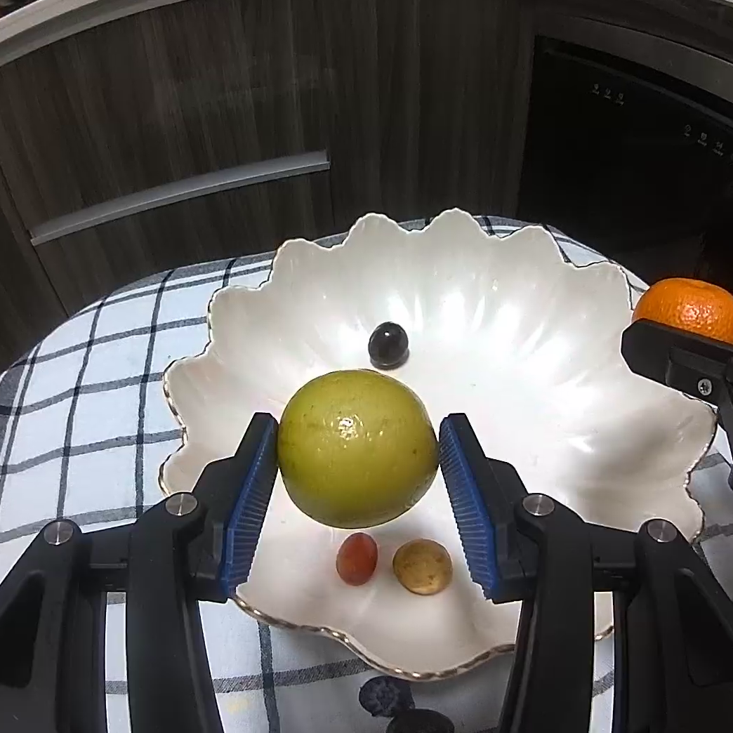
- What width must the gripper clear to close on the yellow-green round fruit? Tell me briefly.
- Looks like 4.1 centimeters.
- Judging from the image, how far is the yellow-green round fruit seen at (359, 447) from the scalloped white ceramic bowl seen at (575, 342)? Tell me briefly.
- Roughly 21.2 centimeters in a straight line.
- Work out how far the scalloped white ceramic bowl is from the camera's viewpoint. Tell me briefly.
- Close to 25.7 centimeters.
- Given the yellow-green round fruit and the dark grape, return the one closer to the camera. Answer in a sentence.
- It looks like the yellow-green round fruit is nearer.
